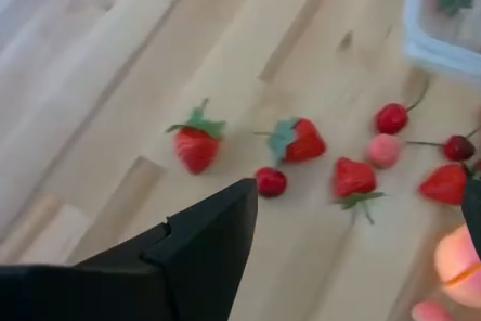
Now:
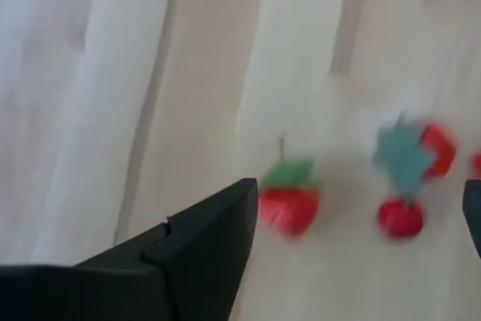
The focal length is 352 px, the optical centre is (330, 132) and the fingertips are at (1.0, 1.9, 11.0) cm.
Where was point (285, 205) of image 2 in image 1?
[192, 140]
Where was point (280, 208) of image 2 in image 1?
[187, 141]
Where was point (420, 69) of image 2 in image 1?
[319, 93]
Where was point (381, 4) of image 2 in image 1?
[308, 47]
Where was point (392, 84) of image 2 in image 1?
[298, 96]
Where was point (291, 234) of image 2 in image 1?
[192, 169]
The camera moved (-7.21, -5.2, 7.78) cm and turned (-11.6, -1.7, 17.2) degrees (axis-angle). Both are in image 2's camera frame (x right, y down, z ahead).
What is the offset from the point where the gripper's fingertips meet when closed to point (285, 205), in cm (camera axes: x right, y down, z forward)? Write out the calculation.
Same point in image 1: (192, 140)
Lens distortion: small
Corrected for the turn = (192, 140) rotated by (11.6, 1.7, -17.2) degrees = (201, 108)
Disparity in y = 108 - 205 = -97 px
Pixels from centre = 108 - 132 = -24 px
Depth = (focal length * move down - pixels from centre * move ahead) / disparity = (352 * (-5.2) - (-24) * 7.78) / (-97) = (-1830.4 - (-186.72)) / (-97) = -1643.68 / (-97) = 16.9 cm
Right of the camera = (x - centre x) * depth / focal length = (285 - 330) * 16.9 / 352 = -2.2 cm
Down from the camera = (y - centre y) * depth / focal length = (205 - 132) * 16.9 / 352 = 3.5 cm
From the fingertips = (right, down, depth) - fingertips = (-2.2, 3.5, 16.9) - (1.0, 1.9, 11.0) = (-3.2, 1.6, 5.9) cm
Between the fingers? no
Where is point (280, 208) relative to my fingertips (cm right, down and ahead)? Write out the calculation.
Same point in image 1: (187, 141)
Lens distortion: small
Corrected for the turn = (187, 141) rotated by (11.6, 1.7, -17.2) degrees = (197, 111)
Disparity in y = 111 - 208 = -97 px
Pixels from centre = 111 - 132 = -21 px
Depth = (focal length * move down - pixels from centre * move ahead) / disparity = (352 * (-5.2) - (-21) * 7.78) / (-97) = (-1830.4 - (-163.38)) / (-97) = -1667.02 / (-97) = 17.2 cm
Right of the camera = (x - centre x) * depth / focal length = (280 - 330) * 17.2 / 352 = -2.4 cm
Down from the camera = (y - centre y) * depth / focal length = (208 - 132) * 17.2 / 352 = 3.7 cm
From the fingertips = (right, down, depth) - fingertips = (-2.4, 3.7, 17.2) - (1.0, 1.9, 11.0) = (-3.4, 1.8, 6.2) cm
Between the fingers? no
